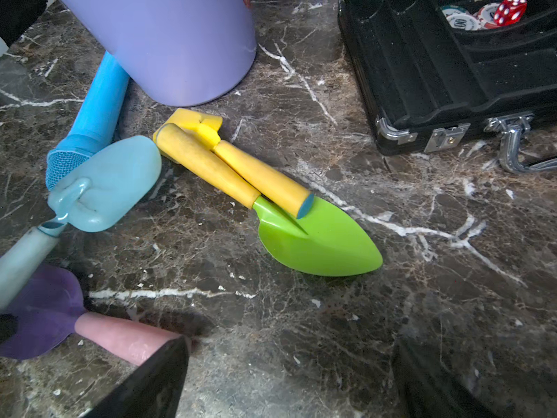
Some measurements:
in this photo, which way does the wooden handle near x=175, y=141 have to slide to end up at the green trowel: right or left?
Right.
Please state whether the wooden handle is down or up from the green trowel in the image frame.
Up.
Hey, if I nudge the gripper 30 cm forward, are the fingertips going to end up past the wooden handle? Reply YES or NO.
YES.
